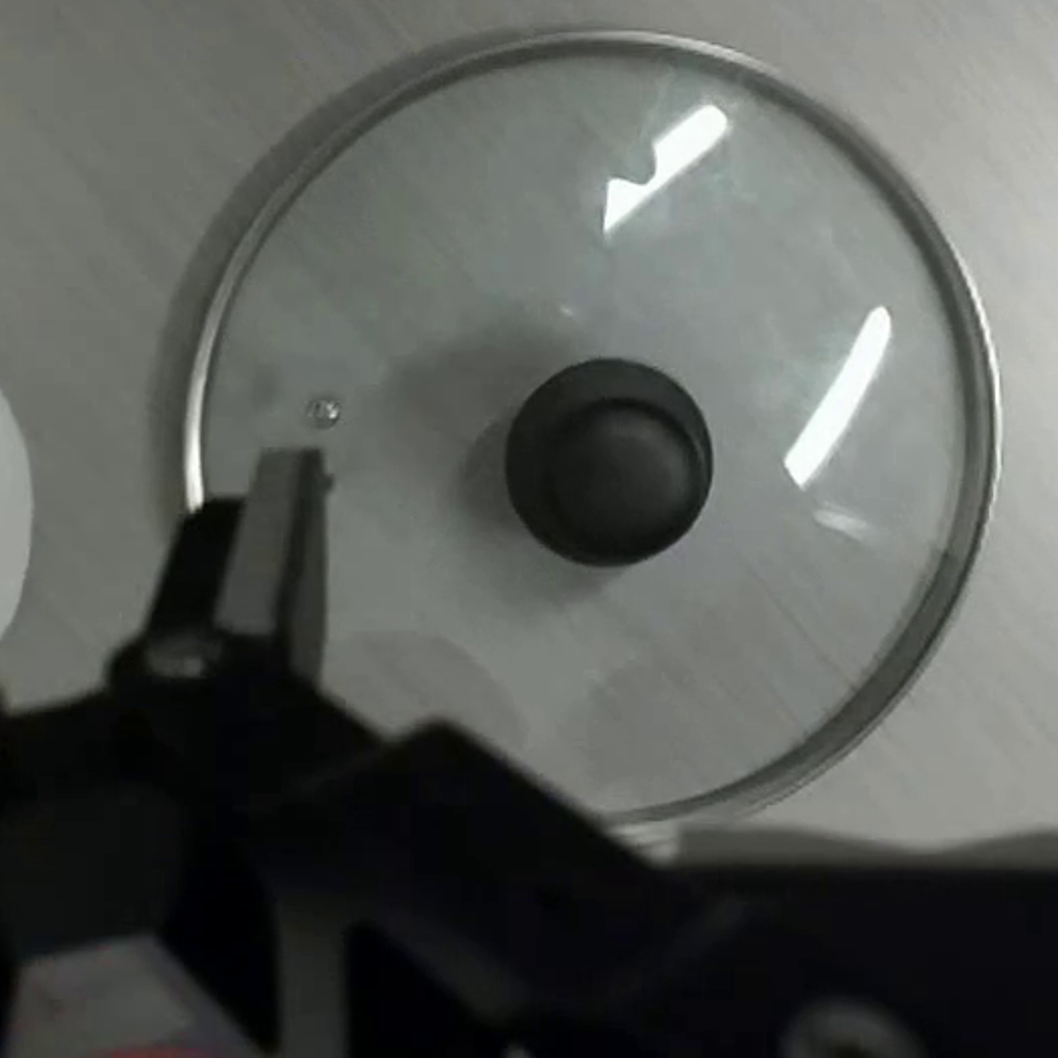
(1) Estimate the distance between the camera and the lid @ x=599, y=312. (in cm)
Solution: I'd estimate 45.3 cm.
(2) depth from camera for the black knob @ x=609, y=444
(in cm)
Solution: 40.1 cm.
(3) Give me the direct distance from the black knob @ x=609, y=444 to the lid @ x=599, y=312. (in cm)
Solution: Roughly 6.4 cm.
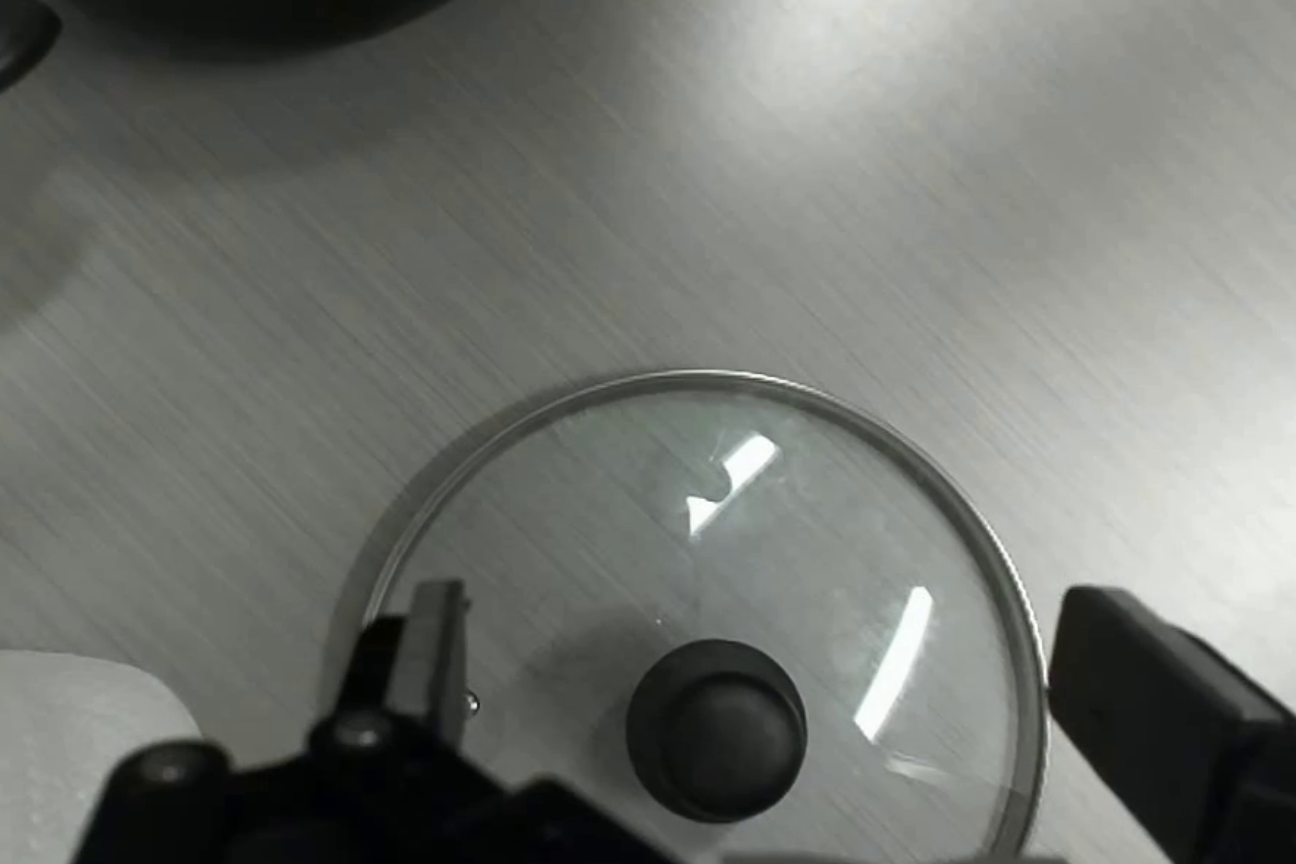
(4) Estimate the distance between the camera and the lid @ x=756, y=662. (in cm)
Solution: I'd estimate 34.9 cm.
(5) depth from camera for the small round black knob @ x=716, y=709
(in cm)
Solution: 33.1 cm.
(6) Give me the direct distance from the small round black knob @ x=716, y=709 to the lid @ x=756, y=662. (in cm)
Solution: Roughly 2.6 cm.
